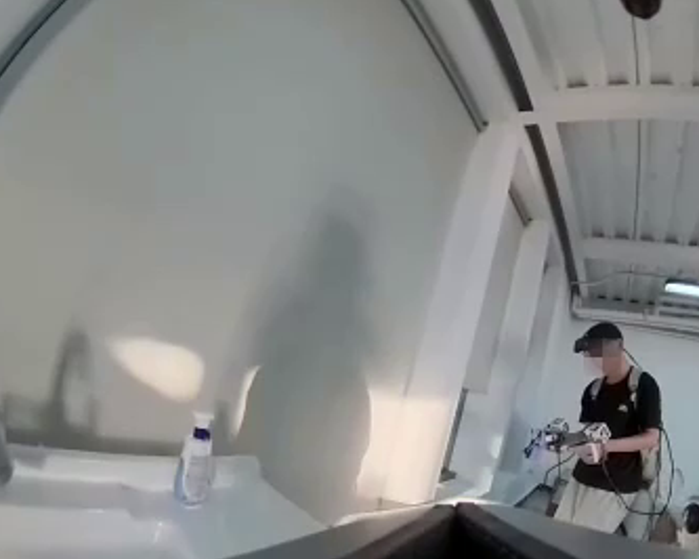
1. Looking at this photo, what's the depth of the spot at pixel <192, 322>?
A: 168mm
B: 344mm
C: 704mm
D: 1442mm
C
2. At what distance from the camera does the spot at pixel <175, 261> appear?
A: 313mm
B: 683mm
B
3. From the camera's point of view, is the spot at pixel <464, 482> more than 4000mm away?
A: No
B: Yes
A
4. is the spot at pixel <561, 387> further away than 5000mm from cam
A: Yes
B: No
B
